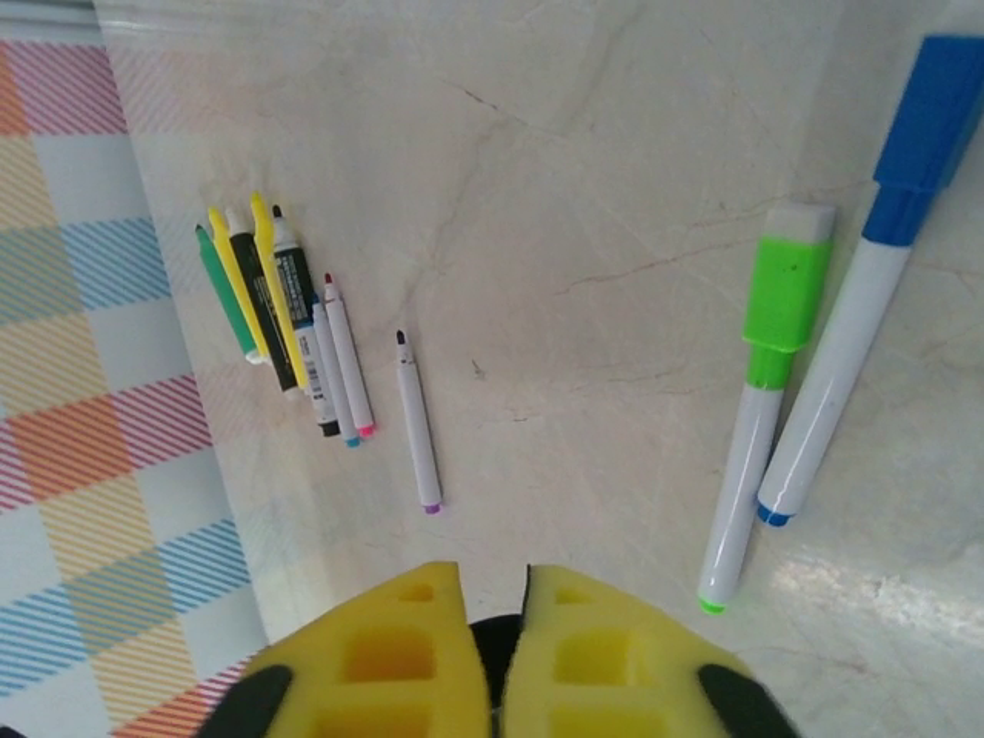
tcp to the green cap seen at x=794, y=246 along the approach axis, how far
Use centimeters. Tell me briefly.
Answer: About 5.7 centimetres.
Before grasping the green cap seen at x=794, y=246, what lateral and vertical alignment move is needed, in centimeters? Tell me briefly.
Answer: I'd say 6.3 centimetres right and 4.0 centimetres up.
